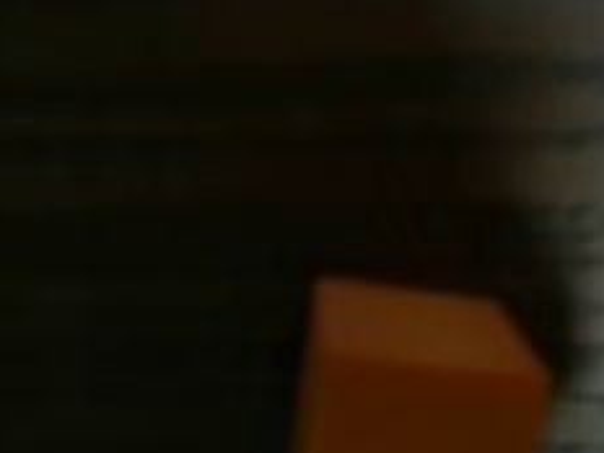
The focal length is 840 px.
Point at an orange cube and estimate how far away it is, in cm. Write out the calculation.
Pixel: (426, 379)
Edges: (302, 412), (539, 439)
Apparent size = √((539 − 302)² + (439 − 412)²) = 239 px
True size ≈ 2.7 cm
Depth = focal length × true size / apparent size = 840 × 2.7 / 239 = 9.5 cm
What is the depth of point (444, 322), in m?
0.108
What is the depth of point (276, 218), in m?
0.113
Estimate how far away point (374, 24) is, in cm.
10.9
